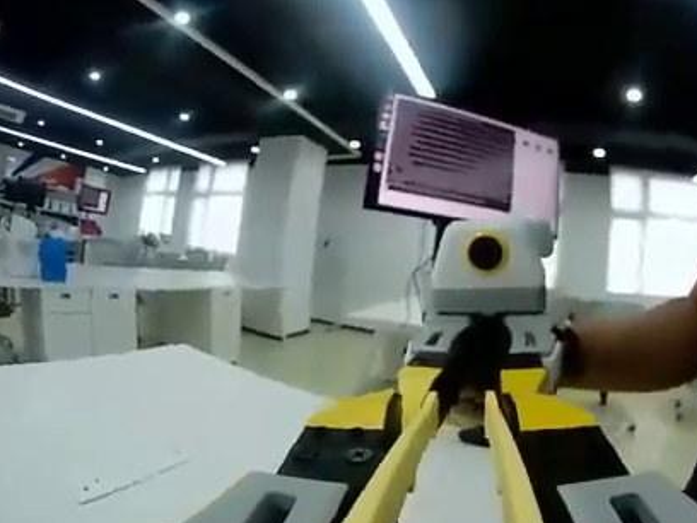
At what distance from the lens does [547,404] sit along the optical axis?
0.09 m

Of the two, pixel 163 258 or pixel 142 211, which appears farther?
pixel 142 211

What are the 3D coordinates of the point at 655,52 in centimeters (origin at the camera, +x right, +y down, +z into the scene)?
(231.6, -170.4, 172.1)

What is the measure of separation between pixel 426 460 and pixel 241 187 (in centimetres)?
542.6

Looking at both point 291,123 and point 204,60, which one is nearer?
point 204,60

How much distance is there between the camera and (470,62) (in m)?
2.69

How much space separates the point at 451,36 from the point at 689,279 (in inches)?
167.20

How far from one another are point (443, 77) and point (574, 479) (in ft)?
11.59

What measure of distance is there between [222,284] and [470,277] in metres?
3.34

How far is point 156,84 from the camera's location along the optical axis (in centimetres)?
369.3

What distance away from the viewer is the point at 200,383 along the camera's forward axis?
952 mm

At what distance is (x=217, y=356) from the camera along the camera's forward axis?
10.209 ft

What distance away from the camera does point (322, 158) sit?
4.92m

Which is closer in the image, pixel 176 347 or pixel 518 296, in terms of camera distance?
pixel 518 296

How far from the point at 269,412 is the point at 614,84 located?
3582 millimetres

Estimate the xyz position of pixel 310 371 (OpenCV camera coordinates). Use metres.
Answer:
(-0.411, 1.056, 3.403)

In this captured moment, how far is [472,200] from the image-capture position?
93.8 cm

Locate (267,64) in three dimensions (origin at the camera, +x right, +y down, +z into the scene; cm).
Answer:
(-93.4, -192.0, 321.0)

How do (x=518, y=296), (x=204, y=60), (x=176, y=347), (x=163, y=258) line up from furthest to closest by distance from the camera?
(x=163, y=258), (x=204, y=60), (x=176, y=347), (x=518, y=296)

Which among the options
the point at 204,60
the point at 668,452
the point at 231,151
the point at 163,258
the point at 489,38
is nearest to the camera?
the point at 668,452

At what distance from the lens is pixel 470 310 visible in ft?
0.74

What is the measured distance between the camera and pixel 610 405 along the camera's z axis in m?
2.26

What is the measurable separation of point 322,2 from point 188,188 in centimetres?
456.5
